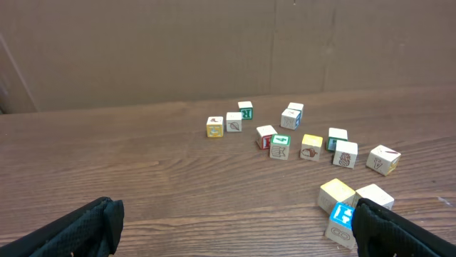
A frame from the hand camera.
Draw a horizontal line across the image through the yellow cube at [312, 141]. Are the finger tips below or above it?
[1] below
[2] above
1
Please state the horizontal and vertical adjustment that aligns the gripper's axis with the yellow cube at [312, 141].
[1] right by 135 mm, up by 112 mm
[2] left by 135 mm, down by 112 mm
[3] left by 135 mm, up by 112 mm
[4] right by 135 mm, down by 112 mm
4
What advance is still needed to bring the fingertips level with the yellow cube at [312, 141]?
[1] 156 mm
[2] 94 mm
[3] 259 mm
3
